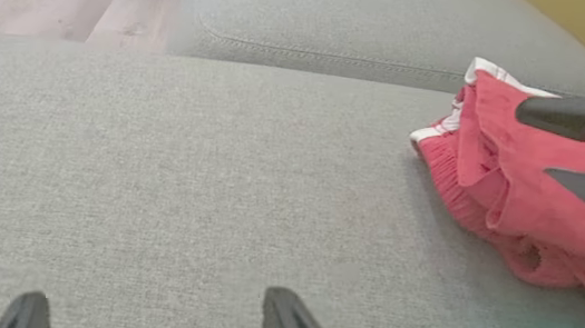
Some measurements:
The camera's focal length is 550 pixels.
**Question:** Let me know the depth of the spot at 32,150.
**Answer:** 281 millimeters

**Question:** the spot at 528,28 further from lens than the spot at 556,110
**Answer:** Yep

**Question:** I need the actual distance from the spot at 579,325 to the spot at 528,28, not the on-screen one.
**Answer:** 638 millimeters

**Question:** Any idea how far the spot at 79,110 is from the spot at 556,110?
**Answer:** 255 millimeters

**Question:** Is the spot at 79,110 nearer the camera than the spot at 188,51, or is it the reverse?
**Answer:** The spot at 79,110

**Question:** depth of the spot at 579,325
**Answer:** 260 millimeters

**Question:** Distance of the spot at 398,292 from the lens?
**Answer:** 249 millimeters

